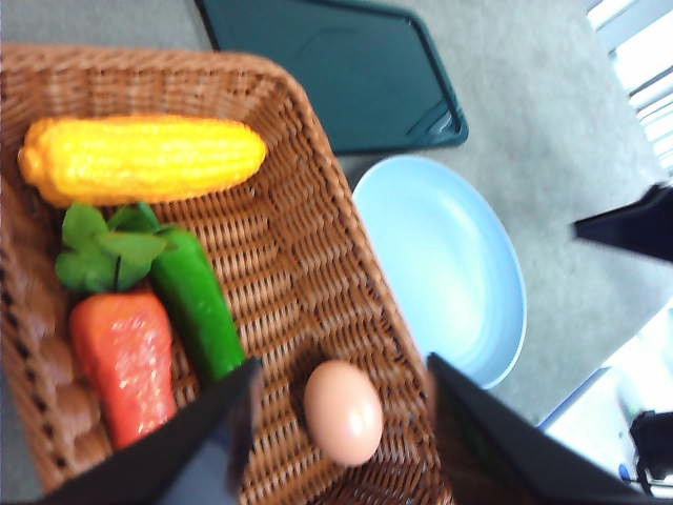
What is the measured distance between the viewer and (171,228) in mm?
255

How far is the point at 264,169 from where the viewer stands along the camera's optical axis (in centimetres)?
32.8

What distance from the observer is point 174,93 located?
0.924ft

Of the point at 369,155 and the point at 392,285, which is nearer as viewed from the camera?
the point at 392,285

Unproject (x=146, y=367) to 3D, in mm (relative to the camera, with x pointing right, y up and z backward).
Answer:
(-93, -53, -220)

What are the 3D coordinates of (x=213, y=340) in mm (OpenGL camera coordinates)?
(-71, -46, -249)

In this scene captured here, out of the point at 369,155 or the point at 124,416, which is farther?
the point at 369,155

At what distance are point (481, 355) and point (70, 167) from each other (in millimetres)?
337

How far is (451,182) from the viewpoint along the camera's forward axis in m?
0.46

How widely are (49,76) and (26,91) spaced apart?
13 mm

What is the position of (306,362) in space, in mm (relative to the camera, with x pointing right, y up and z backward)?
(-28, -72, -310)

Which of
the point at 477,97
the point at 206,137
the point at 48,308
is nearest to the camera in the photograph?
the point at 48,308

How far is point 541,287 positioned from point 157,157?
0.41 meters

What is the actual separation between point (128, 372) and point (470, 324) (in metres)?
0.30

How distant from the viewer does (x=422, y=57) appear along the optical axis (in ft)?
1.73

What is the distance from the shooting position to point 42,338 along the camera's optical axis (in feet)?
0.62

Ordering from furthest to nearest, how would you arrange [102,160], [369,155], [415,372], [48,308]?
[369,155] > [415,372] > [102,160] > [48,308]

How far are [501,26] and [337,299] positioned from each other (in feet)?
1.81

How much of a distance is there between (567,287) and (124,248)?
1.590 ft

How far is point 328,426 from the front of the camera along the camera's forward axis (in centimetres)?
26.9

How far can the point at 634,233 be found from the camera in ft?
1.08

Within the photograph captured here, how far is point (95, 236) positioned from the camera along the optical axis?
20.4cm

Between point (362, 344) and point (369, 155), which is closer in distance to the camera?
point (362, 344)
